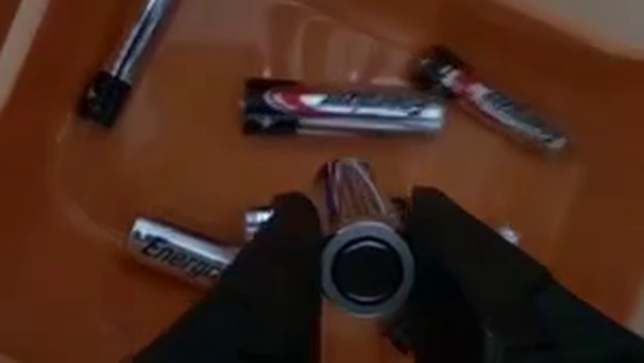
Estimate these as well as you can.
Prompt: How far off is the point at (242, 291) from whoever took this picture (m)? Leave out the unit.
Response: 0.074

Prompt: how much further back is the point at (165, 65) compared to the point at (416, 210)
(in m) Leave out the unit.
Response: 0.068

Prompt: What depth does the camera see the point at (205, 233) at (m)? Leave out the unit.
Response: 0.174

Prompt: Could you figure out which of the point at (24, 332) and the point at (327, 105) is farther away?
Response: point at (327, 105)

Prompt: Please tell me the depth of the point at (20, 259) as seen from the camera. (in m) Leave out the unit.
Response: 0.143

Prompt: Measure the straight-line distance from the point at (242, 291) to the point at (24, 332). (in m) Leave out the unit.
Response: 0.072

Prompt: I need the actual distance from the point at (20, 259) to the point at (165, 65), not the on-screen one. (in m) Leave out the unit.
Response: 0.057

